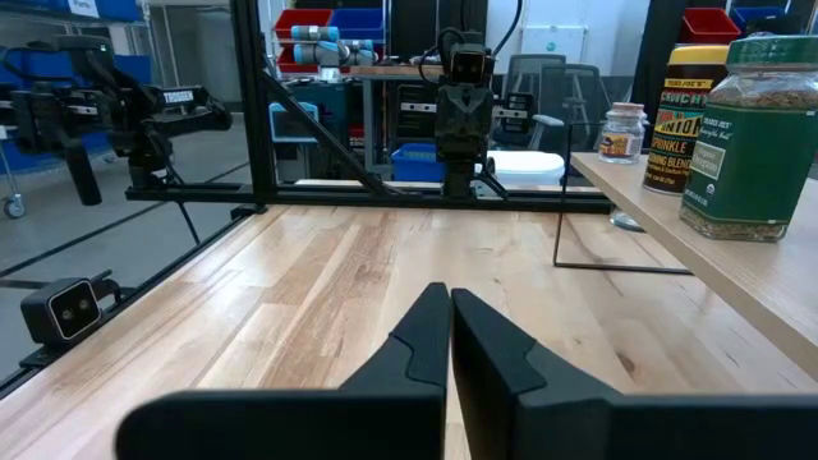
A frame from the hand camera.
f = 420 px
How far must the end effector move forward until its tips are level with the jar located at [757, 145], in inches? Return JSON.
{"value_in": 4.9}
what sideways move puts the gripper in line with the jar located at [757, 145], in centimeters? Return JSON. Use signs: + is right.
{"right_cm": 17.2}
